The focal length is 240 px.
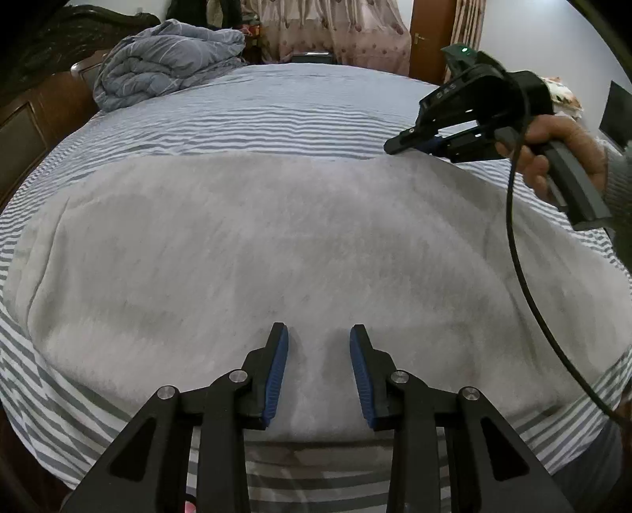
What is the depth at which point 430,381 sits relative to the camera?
0.370 feet

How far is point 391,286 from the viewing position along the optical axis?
0.145 m

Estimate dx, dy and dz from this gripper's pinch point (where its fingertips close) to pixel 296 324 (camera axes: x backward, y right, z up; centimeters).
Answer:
(0.2, -1.1, 0.3)

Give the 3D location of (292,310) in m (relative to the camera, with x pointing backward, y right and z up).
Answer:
(-0.133, -0.013, -0.025)

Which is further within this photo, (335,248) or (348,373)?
(335,248)

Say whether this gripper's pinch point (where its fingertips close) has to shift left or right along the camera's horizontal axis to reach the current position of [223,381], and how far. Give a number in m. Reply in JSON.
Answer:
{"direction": "left", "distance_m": 0.033}

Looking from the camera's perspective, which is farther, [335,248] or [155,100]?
[155,100]

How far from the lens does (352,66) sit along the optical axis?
7.603 feet

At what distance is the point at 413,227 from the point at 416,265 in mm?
33

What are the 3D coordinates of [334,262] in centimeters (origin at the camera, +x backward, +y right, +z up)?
(-15.1, 1.1, 0.2)

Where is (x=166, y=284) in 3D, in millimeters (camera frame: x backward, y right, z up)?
(-134, -96, -12)

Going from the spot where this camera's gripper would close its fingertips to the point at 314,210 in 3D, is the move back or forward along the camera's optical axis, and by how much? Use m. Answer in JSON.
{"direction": "forward", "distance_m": 0.037}

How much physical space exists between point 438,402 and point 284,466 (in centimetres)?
7.8

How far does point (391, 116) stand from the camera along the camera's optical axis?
390mm

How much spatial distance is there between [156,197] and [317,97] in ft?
1.425

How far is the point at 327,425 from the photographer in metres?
0.100

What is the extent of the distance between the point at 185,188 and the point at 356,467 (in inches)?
8.70

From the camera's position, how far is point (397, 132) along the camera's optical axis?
1.090ft

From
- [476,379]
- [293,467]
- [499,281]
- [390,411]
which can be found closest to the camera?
[390,411]

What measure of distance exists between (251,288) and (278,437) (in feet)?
0.277

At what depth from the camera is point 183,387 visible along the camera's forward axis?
4.07 inches

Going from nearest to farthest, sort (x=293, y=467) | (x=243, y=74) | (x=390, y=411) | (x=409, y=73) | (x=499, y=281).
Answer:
1. (x=390, y=411)
2. (x=293, y=467)
3. (x=499, y=281)
4. (x=243, y=74)
5. (x=409, y=73)

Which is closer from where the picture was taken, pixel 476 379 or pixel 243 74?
pixel 476 379

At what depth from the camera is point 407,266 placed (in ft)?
0.496

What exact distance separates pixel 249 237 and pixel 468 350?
158 millimetres

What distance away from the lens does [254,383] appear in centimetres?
7.6

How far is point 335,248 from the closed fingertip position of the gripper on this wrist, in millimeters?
54
